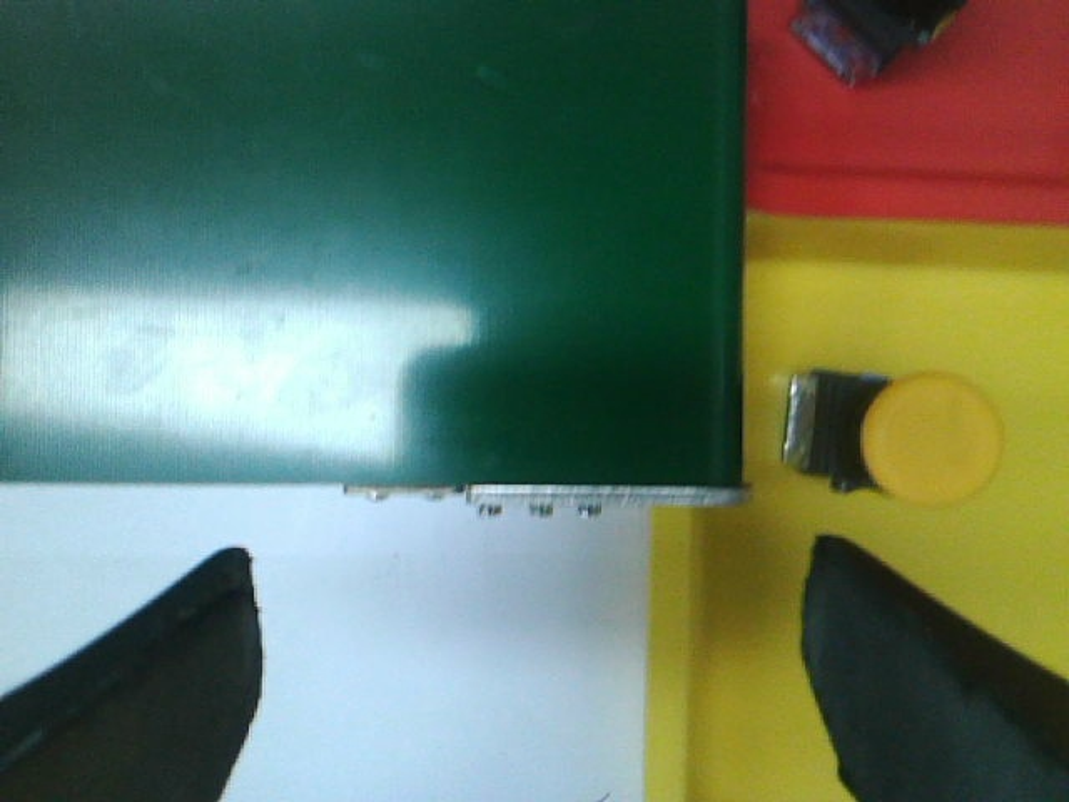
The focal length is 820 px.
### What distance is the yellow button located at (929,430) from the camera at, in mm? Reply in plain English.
Looking through the camera, the yellow button located at (929,430) is about 222mm away.

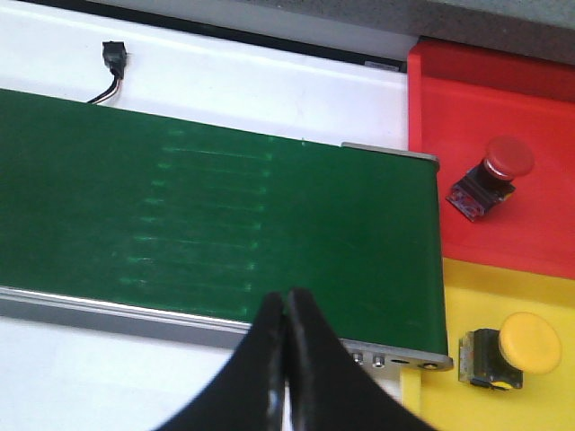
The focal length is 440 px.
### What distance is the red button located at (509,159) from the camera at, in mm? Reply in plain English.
Looking through the camera, the red button located at (509,159) is about 348mm away.

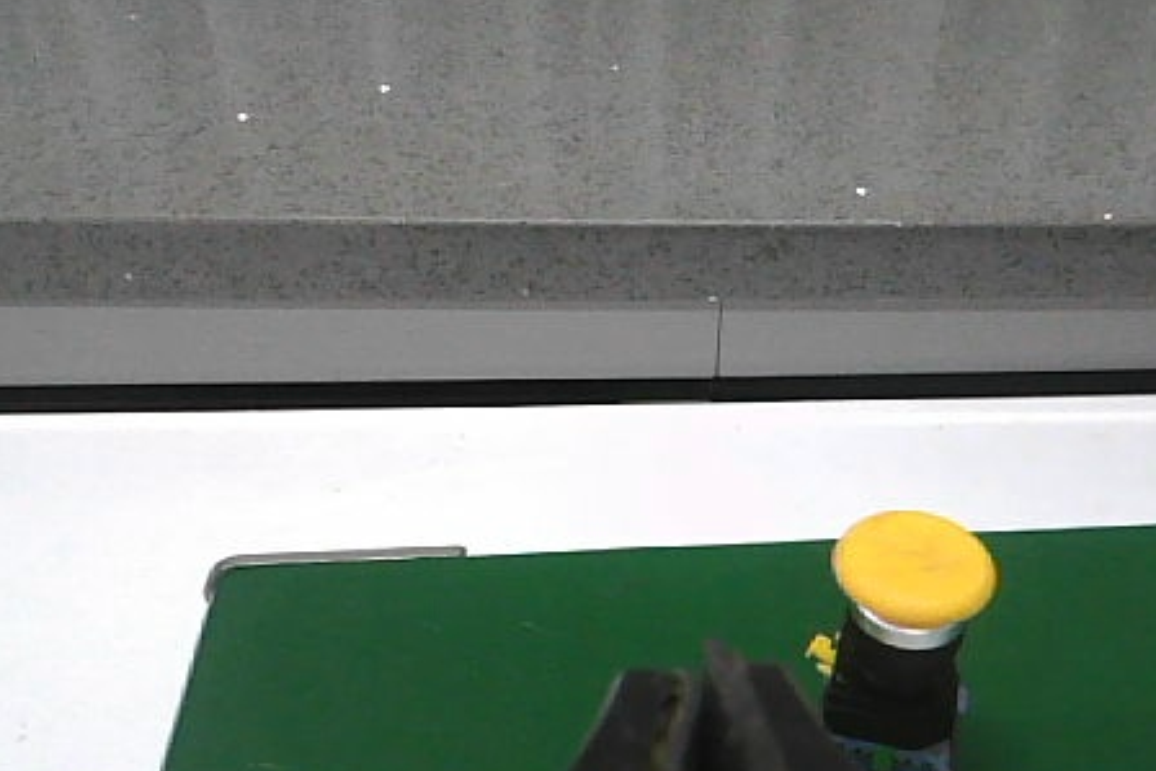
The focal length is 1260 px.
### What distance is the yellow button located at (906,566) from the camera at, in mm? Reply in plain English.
Looking through the camera, the yellow button located at (906,566) is about 299mm away.

